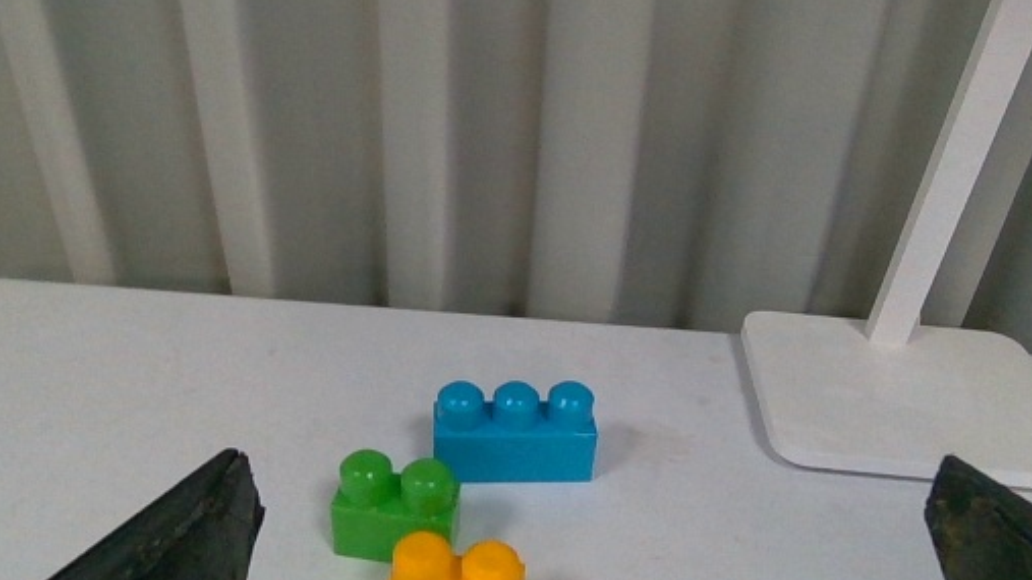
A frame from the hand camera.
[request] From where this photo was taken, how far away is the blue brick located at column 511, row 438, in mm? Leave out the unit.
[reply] 474
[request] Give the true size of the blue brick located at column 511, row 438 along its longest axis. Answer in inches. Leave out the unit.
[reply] 4
